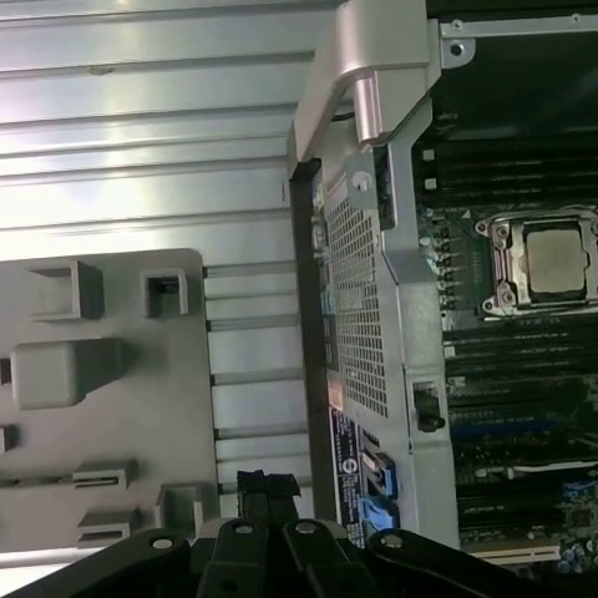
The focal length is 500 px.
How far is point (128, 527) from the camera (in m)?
0.327
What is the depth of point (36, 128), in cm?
36.7
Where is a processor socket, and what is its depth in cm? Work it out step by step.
Position in the image: (551, 258)
Opposite edges: (544, 210), (552, 312)
Span in the image = sqrt((552 - 544)^2 + (312 - 210)^2) = 102 px
True span: about 7.3 cm
Depth = focal length * true span / span in the image = 500 * 7.3 / 102 = 35.8 cm
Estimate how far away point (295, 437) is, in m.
0.360
